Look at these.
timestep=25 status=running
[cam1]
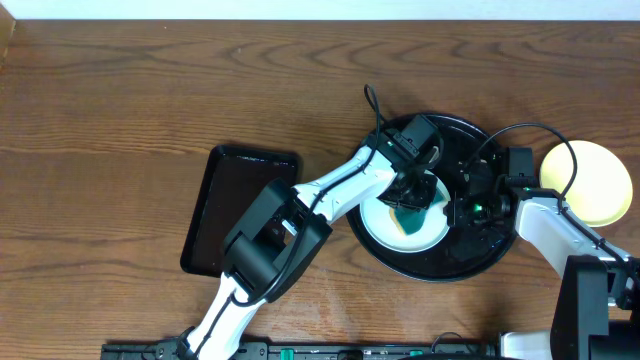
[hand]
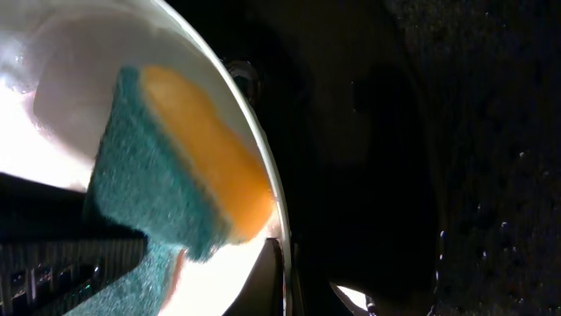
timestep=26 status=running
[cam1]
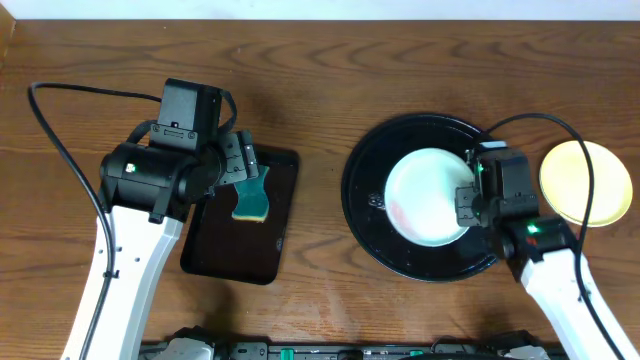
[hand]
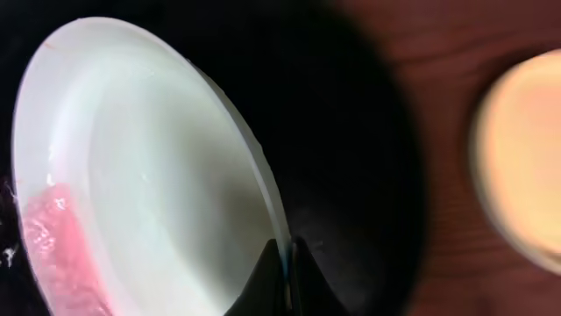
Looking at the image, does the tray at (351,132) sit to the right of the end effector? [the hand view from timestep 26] Yes.
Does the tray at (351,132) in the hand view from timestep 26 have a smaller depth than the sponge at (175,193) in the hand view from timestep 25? No.
